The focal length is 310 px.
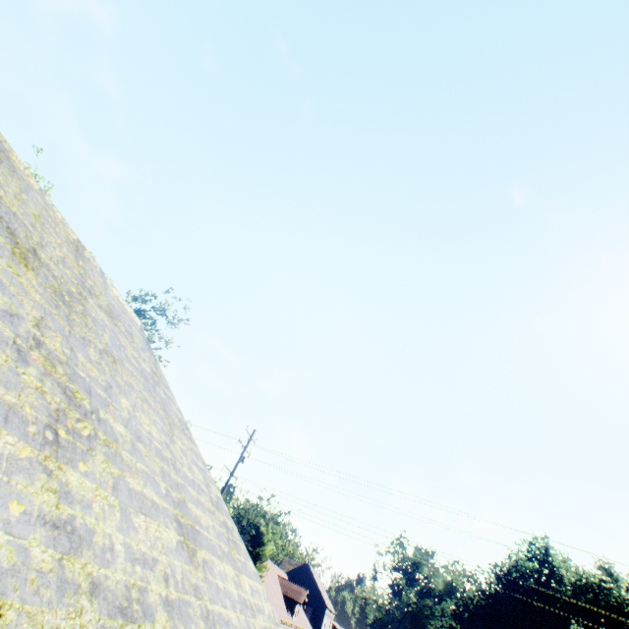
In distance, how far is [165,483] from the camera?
457 centimetres

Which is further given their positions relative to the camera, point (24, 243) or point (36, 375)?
point (24, 243)

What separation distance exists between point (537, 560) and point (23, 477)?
2960 inches

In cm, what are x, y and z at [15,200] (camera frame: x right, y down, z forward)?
(-420, -159, 441)

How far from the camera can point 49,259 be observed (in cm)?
454

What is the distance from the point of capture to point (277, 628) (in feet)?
20.6

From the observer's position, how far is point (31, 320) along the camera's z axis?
132 inches

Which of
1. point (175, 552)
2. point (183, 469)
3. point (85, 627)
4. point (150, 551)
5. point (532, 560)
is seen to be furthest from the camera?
point (532, 560)

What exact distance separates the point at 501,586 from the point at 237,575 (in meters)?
73.3

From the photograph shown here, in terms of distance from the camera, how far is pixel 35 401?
2785 millimetres

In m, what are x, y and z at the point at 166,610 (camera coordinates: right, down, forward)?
(-1.46, 2.92, 3.10)

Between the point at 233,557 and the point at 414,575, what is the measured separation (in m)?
92.4

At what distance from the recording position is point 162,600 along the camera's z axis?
10.3 ft

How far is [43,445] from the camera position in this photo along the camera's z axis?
2611mm

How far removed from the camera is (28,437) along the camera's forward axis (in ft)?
8.17

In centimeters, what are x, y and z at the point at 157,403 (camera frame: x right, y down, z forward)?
(-301, 171, 604)

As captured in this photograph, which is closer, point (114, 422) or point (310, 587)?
point (114, 422)

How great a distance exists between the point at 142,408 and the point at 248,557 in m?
4.24

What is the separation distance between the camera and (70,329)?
4082mm

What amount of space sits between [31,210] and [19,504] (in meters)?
4.57

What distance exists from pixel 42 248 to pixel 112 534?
3.95 m

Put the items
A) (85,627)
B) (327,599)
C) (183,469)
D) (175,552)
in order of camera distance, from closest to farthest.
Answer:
1. (85,627)
2. (175,552)
3. (183,469)
4. (327,599)
